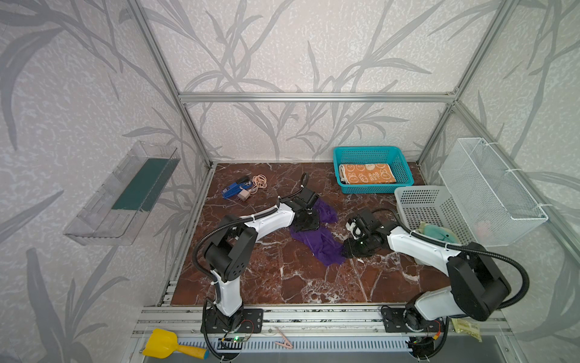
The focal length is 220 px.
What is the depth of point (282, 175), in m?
1.198
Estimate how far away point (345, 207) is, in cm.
106.3
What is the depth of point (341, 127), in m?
1.130
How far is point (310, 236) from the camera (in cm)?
92.2
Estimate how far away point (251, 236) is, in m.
0.489
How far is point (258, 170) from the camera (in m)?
1.224
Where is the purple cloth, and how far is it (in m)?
(322, 243), 0.902 m
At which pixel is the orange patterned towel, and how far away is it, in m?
(351, 173), 1.140 m
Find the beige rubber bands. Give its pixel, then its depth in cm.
(259, 181), 114.7 cm
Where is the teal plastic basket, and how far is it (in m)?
(392, 155), 1.195 m
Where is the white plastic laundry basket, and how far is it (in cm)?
(410, 206), 106.4 cm
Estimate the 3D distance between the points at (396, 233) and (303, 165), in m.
0.717
